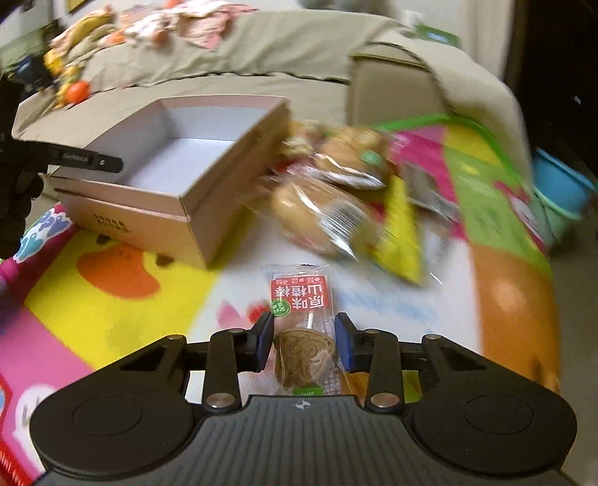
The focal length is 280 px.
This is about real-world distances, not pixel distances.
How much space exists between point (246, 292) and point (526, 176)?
0.440m

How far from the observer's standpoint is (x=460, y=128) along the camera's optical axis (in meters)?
0.332

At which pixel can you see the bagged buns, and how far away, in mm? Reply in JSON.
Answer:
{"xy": [318, 213], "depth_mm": 193}

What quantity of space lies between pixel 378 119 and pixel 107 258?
1.300ft

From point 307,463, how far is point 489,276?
22.8 centimetres

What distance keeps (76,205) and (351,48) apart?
0.970 meters

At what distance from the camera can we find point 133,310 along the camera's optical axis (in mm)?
181

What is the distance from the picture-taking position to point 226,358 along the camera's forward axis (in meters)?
0.076

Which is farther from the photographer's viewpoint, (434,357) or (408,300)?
(408,300)

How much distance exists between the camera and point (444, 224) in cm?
23.3

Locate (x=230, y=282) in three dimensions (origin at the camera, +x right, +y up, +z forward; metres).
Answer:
(-0.055, -0.021, 0.201)

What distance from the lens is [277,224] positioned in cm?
24.0

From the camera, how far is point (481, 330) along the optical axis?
170 mm

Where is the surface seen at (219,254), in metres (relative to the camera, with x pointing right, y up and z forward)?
(-0.068, 0.000, 0.218)

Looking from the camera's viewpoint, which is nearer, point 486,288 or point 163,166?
point 486,288

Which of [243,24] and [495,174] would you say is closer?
[495,174]

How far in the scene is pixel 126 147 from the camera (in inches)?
11.21

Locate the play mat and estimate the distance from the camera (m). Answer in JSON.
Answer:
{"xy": [112, 295], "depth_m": 0.187}

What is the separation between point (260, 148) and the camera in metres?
0.246

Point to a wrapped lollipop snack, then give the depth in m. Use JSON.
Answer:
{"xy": [303, 299], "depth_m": 0.150}
